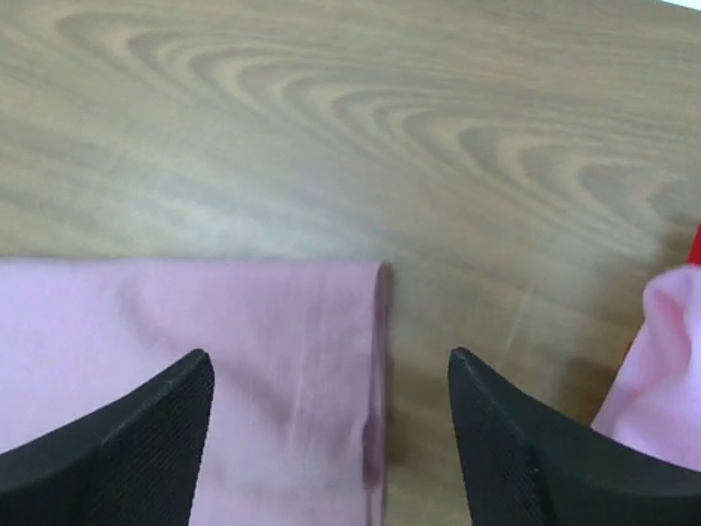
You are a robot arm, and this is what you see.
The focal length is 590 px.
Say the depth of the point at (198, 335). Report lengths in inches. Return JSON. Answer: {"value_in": 8.7}
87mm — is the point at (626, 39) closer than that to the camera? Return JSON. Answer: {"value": false}
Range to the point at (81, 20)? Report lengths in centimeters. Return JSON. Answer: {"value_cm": 24.1}
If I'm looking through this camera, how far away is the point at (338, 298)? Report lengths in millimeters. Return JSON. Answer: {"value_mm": 210}
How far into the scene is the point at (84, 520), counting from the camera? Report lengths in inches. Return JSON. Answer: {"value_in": 2.9}
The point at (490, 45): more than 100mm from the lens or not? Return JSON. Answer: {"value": true}
